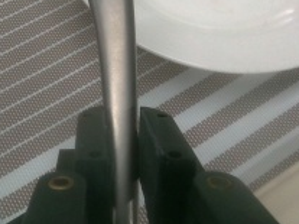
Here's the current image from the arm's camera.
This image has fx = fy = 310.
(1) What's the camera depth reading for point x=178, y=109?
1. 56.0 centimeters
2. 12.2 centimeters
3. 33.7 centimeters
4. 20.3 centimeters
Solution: 4
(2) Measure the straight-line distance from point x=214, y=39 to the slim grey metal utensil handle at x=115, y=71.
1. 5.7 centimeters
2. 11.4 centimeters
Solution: 2
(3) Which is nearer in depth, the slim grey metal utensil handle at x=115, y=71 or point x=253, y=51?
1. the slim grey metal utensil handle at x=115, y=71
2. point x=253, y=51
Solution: 1
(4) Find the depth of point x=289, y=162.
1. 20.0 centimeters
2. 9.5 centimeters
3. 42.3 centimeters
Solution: 1
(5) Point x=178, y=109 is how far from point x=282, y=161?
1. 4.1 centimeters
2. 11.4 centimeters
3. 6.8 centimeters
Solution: 3
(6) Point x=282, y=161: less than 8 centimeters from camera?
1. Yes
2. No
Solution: 2
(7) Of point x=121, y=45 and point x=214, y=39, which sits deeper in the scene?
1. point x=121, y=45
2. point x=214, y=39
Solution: 2
